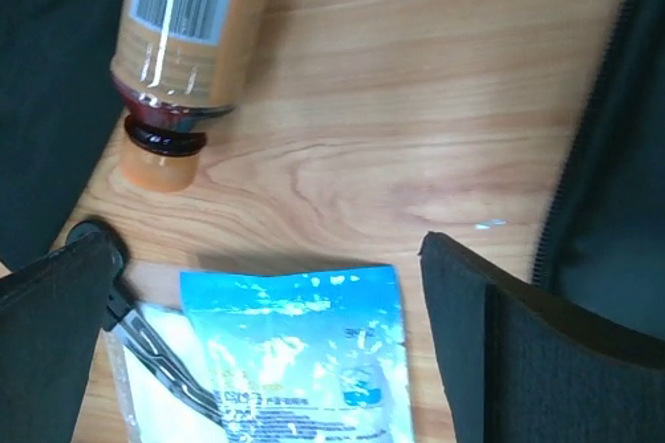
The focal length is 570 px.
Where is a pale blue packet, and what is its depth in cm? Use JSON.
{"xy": [299, 332], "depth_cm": 22.1}
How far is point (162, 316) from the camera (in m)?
0.270
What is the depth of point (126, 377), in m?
0.299
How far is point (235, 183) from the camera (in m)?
0.230
